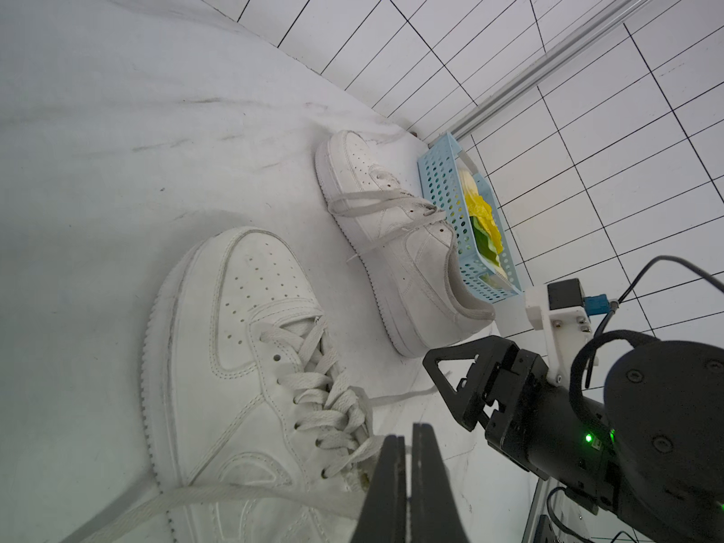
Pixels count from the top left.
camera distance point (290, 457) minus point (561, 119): -43.7 cm.
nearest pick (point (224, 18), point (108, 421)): Point (108, 421).
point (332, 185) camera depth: 33.7 cm.
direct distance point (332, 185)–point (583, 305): 25.6 cm.
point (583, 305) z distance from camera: 20.2 cm.
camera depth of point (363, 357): 32.3 cm.
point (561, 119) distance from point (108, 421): 77.0 cm.
